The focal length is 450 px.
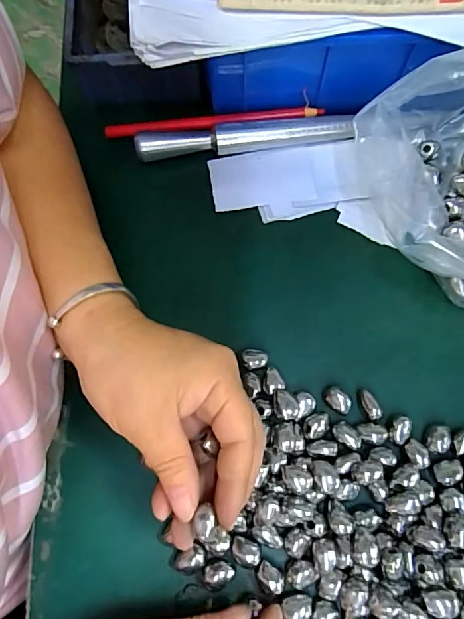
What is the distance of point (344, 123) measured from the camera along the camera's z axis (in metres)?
0.332

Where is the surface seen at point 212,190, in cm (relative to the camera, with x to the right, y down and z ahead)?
(-1.4, -8.8, 33.2)

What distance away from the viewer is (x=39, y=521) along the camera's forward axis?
28.1 centimetres

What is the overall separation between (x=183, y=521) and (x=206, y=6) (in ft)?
0.971

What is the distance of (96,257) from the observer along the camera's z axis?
249 mm

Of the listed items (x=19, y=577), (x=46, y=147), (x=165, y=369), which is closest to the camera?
(x=165, y=369)

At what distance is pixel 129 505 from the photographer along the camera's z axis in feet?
0.933

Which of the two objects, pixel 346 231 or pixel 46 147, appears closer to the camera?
pixel 46 147

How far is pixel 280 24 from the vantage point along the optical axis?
0.891 feet

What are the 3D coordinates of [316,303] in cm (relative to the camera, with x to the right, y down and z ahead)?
(6.1, -0.4, 32.1)

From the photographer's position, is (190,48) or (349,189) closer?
(190,48)

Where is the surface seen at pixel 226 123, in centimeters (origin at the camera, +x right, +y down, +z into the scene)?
(-0.4, -14.0, 33.7)

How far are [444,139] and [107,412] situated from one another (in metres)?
0.275

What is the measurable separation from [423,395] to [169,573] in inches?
7.81

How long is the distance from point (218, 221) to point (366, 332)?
0.136 m

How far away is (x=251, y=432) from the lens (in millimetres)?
218

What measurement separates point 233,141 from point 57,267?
0.571 feet

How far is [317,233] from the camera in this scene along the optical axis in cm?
33.3

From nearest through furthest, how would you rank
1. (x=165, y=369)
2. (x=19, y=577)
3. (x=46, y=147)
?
(x=165, y=369) → (x=46, y=147) → (x=19, y=577)

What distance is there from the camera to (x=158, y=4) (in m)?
0.273

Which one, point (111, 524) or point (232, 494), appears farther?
point (111, 524)

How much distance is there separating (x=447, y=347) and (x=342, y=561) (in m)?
0.154

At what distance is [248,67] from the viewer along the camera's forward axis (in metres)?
0.345
